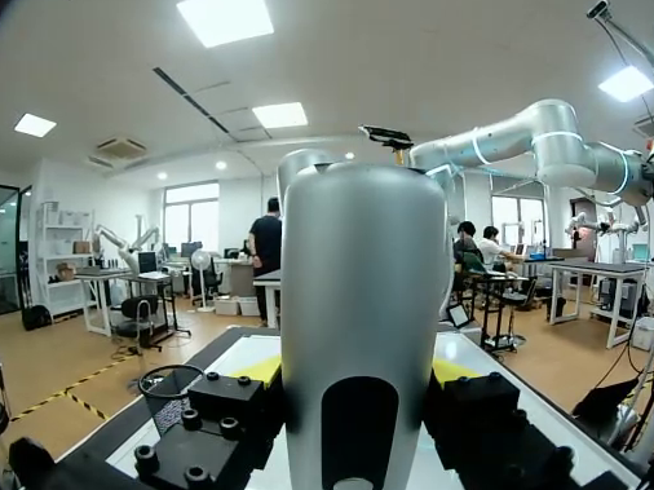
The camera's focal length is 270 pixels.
Find the distance between the spot at pixel [548, 119] and the spot at pixel [221, 54].
A. 5.5ft B. 7.9ft
B. 7.9ft
Judging from the image, how far is the spot at pixel [570, 256] from the spot at pixel [215, 239]?
A. 24.4ft B. 14.3ft C. 41.6ft D. 71.0ft
A. 24.4ft
The spot at pixel [215, 239] vs the spot at pixel [381, 97]: is the first one nearer the camera?
A. Yes B. No
B. No
If you measured straight from the spot at pixel [381, 97] to the spot at pixel [332, 128] with a ruler, what would you get?
A. 3.5ft B. 5.0ft
A. 3.5ft
Which one is more in the foreground, the spot at pixel [332, 128] or the spot at pixel [221, 54]?
A. the spot at pixel [221, 54] B. the spot at pixel [332, 128]
A. the spot at pixel [221, 54]
From this vantage point, how far off is the spot at pixel [557, 80]?
A. 18.5ft B. 5.3ft C. 34.6ft D. 9.9ft
B. 5.3ft
From where this photo was taken, how far away is the spot at pixel [570, 256]?
A. 1.3ft B. 5.9ft C. 12.5ft D. 2.8ft
C. 12.5ft
